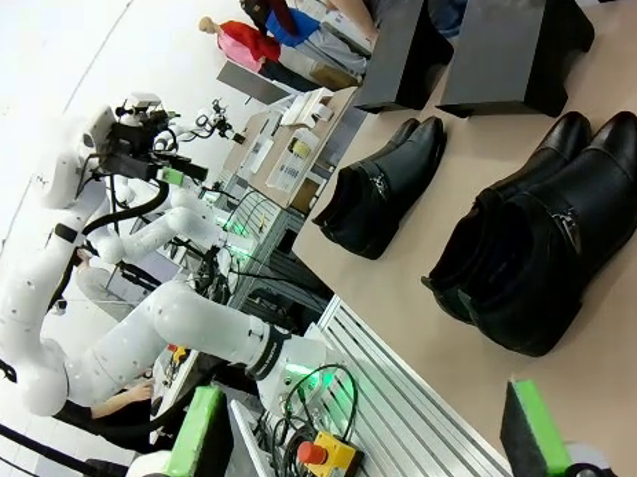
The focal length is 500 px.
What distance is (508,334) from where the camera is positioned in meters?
0.416

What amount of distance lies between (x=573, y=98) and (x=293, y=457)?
2.771ft

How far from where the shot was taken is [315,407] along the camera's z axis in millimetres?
1022

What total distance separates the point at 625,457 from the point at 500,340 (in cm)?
15.9

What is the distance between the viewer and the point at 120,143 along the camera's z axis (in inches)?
31.40

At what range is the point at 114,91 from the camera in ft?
11.271

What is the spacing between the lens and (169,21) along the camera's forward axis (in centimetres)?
340.9

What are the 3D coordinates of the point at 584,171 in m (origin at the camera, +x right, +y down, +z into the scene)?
(0.250, -0.066, 0.422)

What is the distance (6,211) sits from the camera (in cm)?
335.4

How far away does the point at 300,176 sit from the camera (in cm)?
214.0

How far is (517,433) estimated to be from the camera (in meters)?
0.112

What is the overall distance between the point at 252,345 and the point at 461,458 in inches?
20.94

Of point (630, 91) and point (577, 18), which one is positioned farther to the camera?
point (577, 18)

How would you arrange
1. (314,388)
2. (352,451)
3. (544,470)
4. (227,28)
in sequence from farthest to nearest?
1. (227,28)
2. (314,388)
3. (352,451)
4. (544,470)

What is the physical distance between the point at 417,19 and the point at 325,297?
166.4 cm

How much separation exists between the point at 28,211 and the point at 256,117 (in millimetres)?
1924

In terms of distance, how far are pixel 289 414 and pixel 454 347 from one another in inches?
22.59

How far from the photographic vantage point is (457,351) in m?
0.549

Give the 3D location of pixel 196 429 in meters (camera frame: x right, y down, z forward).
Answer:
(-0.033, 0.050, 0.122)

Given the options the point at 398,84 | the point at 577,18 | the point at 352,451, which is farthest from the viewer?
the point at 398,84

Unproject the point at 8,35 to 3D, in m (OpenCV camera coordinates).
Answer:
(-2.360, -1.555, 3.045)

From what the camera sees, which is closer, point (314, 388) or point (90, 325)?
point (314, 388)

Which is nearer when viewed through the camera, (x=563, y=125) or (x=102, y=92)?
(x=563, y=125)
